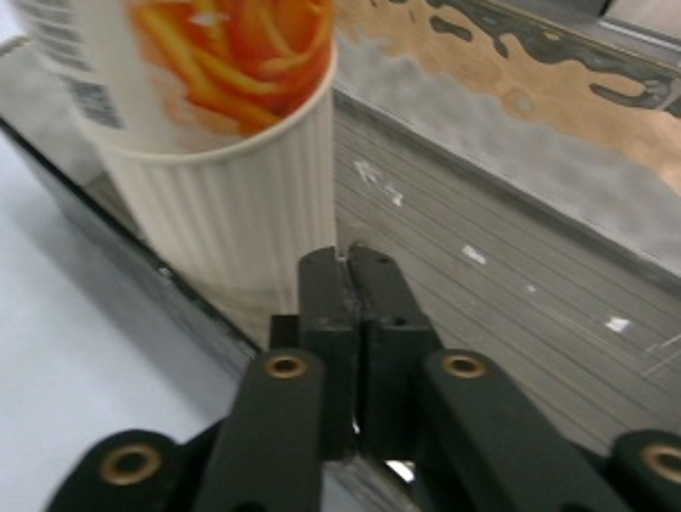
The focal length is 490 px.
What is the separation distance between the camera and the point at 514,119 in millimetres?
207

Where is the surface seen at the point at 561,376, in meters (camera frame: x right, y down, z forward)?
(0.080, 0.044, 0.182)

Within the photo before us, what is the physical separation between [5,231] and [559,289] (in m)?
0.249

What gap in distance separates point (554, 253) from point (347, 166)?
0.100 metres

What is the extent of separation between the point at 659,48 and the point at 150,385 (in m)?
1.523

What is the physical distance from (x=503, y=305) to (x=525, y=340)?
0.053 ft

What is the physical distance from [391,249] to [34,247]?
0.163 metres

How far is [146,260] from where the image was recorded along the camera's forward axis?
0.340 feet

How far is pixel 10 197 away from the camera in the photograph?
0.752ft

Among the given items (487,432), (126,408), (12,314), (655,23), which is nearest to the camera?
(487,432)

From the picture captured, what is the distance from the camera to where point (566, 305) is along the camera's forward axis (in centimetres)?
19.8

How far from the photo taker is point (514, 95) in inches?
7.85

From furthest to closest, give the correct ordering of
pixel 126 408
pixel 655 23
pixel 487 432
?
pixel 655 23 > pixel 126 408 > pixel 487 432

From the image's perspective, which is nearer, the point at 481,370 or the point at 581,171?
the point at 481,370

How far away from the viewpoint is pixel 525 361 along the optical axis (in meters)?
0.185

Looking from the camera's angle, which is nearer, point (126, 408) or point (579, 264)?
point (126, 408)

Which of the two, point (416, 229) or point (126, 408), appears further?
point (416, 229)

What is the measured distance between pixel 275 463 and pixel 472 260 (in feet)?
0.557

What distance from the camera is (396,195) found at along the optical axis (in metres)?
0.227

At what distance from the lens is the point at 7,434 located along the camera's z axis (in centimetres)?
16.8

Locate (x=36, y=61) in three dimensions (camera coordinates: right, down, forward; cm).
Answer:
(-11.8, -7.6, 17.9)

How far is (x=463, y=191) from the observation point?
8.99 inches

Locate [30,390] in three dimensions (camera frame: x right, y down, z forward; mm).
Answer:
(-120, 52, 178)
